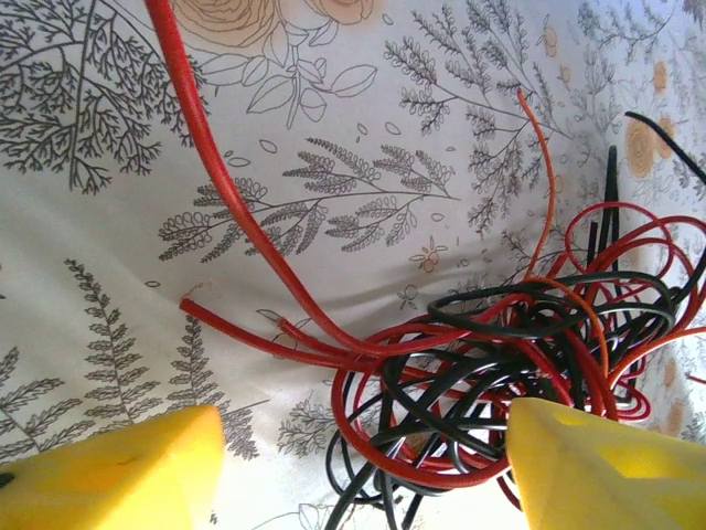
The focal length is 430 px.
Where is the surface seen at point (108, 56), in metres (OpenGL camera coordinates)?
(-0.058, 0.049, -0.099)

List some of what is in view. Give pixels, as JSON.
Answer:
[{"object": "cables", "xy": [496, 352]}]

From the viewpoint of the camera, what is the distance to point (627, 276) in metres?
0.167

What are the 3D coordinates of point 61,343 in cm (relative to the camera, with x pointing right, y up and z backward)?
(-6.6, -1.8, -9.6)

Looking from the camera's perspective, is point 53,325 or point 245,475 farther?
point 245,475

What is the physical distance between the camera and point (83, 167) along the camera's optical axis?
0.097 m

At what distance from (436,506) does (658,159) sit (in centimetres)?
25.9

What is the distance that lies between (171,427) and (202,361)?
3.4 cm

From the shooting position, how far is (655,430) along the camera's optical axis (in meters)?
0.290

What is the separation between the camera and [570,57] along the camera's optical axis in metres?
0.214

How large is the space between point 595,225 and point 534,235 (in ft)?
0.183

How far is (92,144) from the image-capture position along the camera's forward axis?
9.8 centimetres

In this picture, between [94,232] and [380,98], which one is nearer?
[94,232]

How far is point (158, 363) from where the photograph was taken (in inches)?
4.24

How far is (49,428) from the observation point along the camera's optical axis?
95mm

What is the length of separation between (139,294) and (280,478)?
0.069m

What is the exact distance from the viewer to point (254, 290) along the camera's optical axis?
0.400 feet
